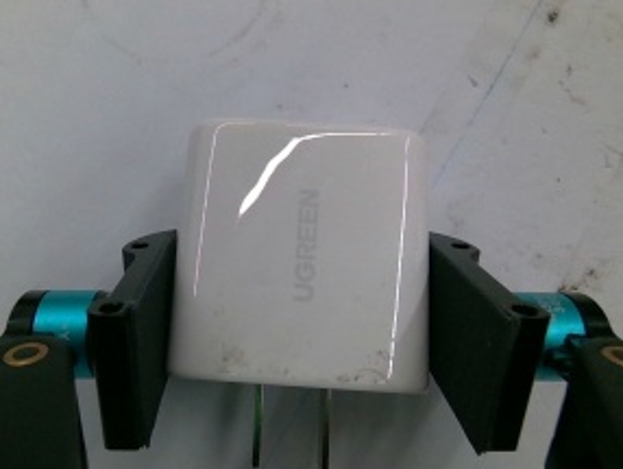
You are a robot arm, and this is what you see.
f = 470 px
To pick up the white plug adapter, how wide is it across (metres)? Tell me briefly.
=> About 0.043 m across.
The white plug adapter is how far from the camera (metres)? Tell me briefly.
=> Maybe 0.079 m.
